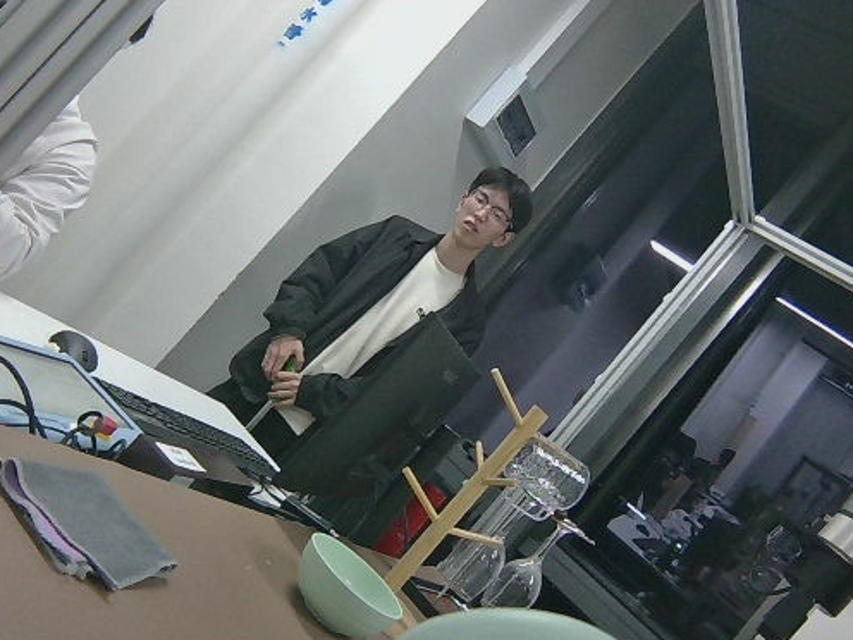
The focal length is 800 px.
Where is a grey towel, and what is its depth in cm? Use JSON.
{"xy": [78, 520], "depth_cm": 62.7}
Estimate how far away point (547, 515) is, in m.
1.10
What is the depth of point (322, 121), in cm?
260.5
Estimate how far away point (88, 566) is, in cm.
58.4
